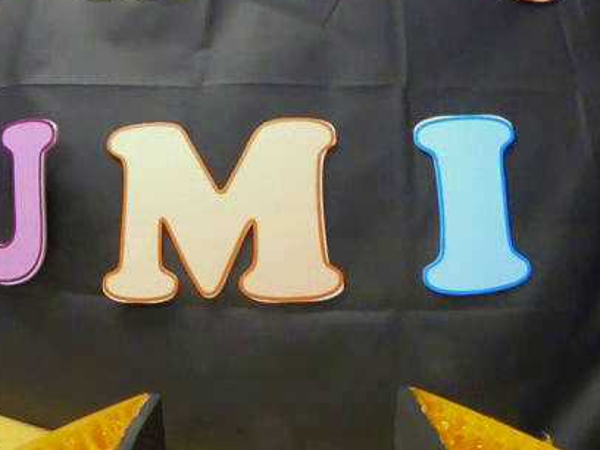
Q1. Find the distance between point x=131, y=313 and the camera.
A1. Approximately 70.6 centimeters.

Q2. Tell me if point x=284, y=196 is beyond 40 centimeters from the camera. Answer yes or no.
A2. Yes.

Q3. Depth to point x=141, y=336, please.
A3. Approximately 70.6 centimeters.

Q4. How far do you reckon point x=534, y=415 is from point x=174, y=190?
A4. Approximately 80.7 centimeters.

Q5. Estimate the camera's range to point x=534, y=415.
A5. Approximately 75.0 centimeters.

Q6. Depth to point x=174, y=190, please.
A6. Approximately 71.7 centimeters.

